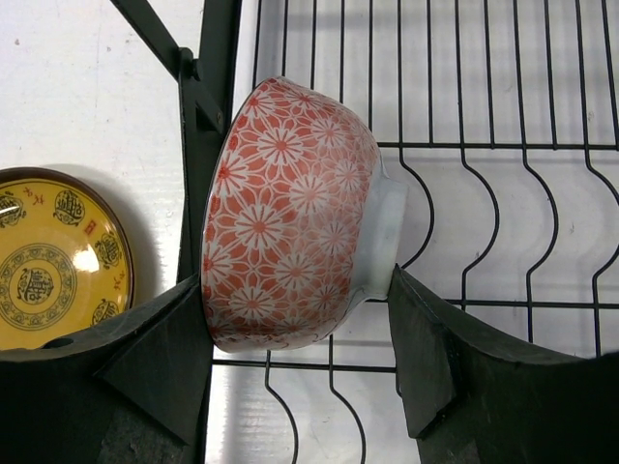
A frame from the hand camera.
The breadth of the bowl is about 6.3 centimeters.
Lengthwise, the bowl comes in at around 9.0 centimeters.
